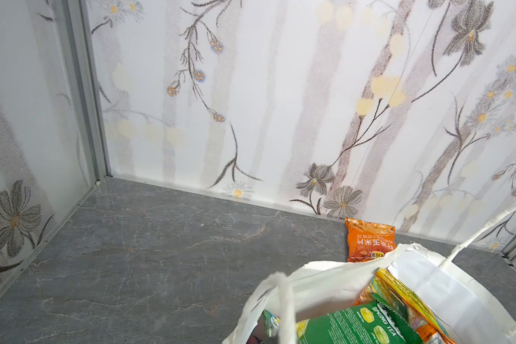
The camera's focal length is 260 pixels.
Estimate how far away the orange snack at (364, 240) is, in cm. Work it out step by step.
Actual size ≈ 11.5 cm
Edges: (347, 240), (394, 240)
Size in the image = 394 - 347 = 47 px
Distance = focal length × actual size / size in the image = 260 × 11.5 / 47 = 63.6 cm
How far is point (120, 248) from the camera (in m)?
0.45
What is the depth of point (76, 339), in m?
0.33
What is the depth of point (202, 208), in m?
0.57
